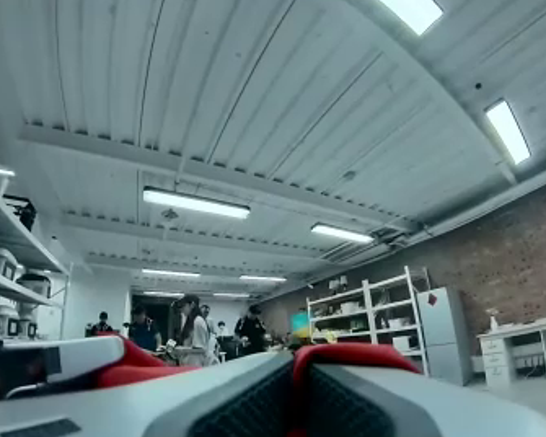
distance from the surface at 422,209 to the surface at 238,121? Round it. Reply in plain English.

Just about 3.4 meters.

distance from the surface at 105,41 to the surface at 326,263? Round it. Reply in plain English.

Just about 5.2 meters.

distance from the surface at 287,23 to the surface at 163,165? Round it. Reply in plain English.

Just about 1.7 meters.

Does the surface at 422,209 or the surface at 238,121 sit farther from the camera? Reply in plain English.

The surface at 422,209 is deeper.

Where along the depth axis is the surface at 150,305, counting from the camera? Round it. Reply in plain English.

5.6 meters from the camera.

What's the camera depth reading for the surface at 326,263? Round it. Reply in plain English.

5.4 meters or so.

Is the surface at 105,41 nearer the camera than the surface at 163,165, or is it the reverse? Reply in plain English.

The surface at 105,41 sits closer.

